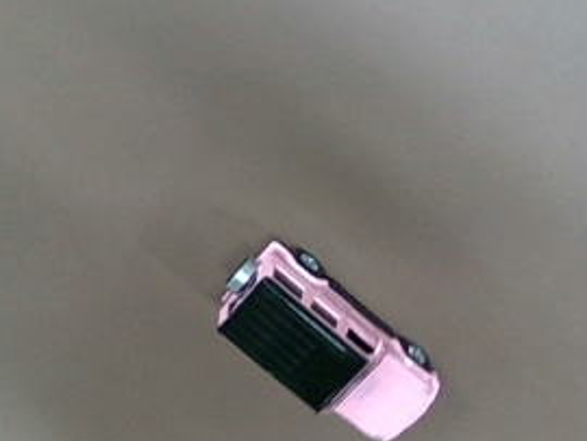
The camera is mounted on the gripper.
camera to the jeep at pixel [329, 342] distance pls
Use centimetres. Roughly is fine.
~43 centimetres

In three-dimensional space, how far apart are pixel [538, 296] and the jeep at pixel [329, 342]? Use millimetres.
~120 millimetres

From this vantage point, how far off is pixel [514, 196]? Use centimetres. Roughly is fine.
~44 centimetres

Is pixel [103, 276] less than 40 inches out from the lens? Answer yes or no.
Yes

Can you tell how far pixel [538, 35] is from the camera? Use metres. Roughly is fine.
~0.42 metres

